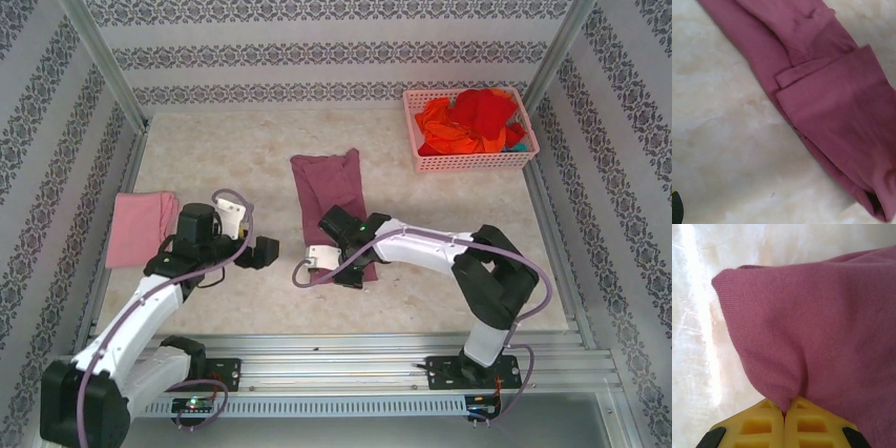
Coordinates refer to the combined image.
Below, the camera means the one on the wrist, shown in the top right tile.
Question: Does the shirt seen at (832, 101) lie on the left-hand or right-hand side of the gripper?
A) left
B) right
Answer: B)

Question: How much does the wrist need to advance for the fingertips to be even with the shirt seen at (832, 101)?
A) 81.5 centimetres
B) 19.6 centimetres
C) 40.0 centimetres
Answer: B)

